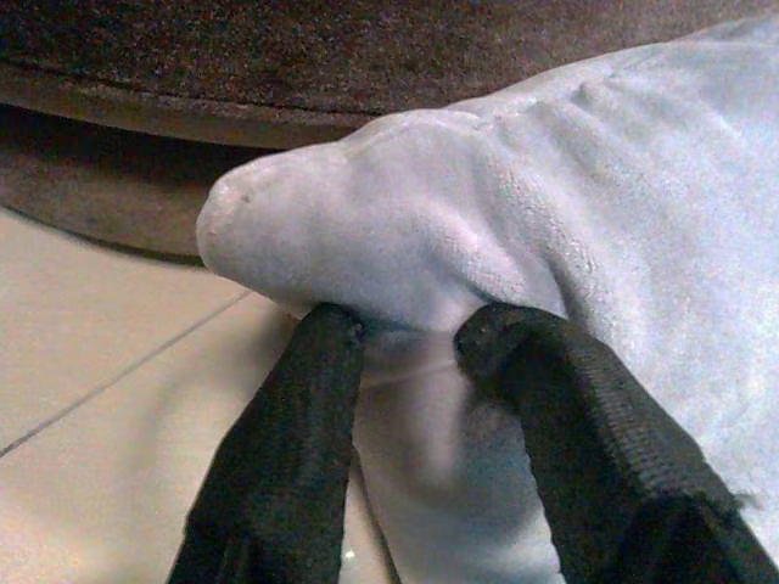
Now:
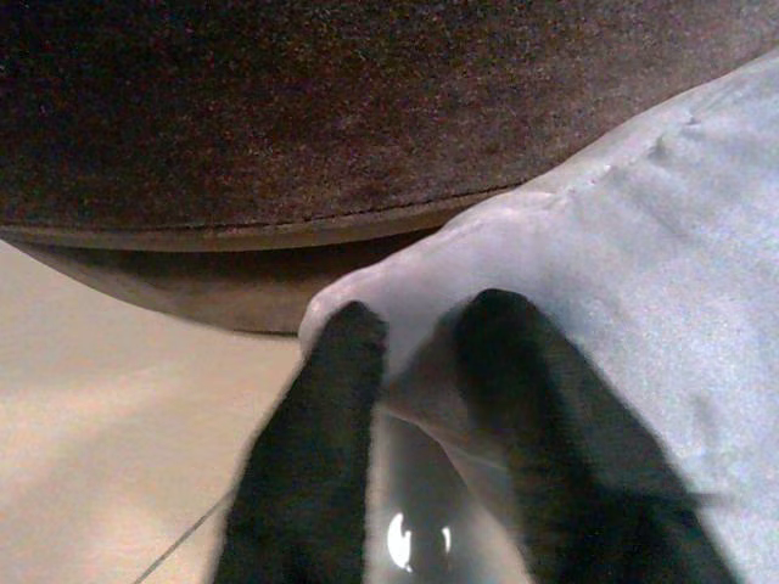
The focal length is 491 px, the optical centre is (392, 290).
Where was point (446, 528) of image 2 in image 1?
hidden
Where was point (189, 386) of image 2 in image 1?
[14, 295]
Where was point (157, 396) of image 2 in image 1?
out of view
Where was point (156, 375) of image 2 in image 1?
out of view
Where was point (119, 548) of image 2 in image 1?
out of view
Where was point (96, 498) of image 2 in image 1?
out of view
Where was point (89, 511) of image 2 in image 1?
out of view
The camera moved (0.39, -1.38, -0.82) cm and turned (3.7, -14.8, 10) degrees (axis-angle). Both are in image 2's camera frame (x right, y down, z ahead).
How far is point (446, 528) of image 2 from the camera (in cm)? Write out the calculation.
Match in image 1: hidden, so can't triangulate
Estimated depth ≈ 33.1 cm
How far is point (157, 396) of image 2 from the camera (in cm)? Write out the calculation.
Match in image 1: out of view, so can't triangulate
Estimated depth ≈ 37.6 cm
